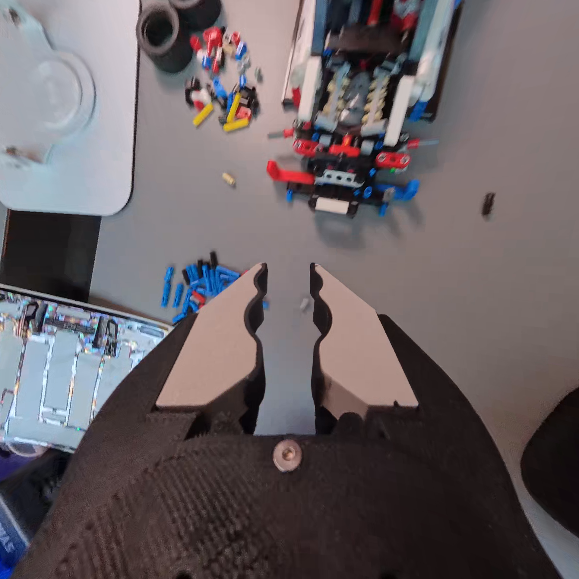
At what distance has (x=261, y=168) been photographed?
0.728 feet

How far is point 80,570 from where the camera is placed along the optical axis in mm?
37

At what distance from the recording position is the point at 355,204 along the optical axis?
0.621 feet

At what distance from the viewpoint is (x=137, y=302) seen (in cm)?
24.8

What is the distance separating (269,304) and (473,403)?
0.632 feet

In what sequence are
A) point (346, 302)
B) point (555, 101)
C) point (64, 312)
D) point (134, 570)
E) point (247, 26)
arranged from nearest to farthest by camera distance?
1. point (134, 570)
2. point (346, 302)
3. point (555, 101)
4. point (247, 26)
5. point (64, 312)

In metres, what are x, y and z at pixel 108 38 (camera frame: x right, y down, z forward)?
(-0.175, -0.243, 0.235)

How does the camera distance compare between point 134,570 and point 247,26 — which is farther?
point 247,26

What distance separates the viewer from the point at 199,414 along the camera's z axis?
62 millimetres

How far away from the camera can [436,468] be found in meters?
0.052

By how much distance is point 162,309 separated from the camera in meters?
0.244

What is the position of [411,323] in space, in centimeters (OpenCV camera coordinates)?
(10.4, 2.9, 20.8)

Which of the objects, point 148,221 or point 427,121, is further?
point 148,221

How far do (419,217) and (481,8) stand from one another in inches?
6.41

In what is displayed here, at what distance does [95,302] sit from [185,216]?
0.443 ft

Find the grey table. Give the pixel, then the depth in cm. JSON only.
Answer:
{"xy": [438, 297], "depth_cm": 20.3}

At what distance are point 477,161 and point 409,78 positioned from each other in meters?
0.088

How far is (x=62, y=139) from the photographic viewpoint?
0.800 feet
